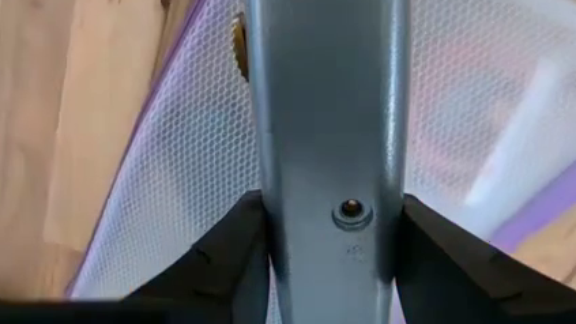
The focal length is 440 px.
Of the surface at (105, 66) and the surface at (33, 283), the one with the larger depth is the surface at (33, 283).
distance from the surface at (12, 154) to the surface at (18, 187) is roughly 2.6 centimeters
Along the camera's viewing axis, the surface at (18, 187) is 30.6 centimeters out.
Straight-line distance, the surface at (33, 283) to the surface at (143, 130): 18.6 centimeters.
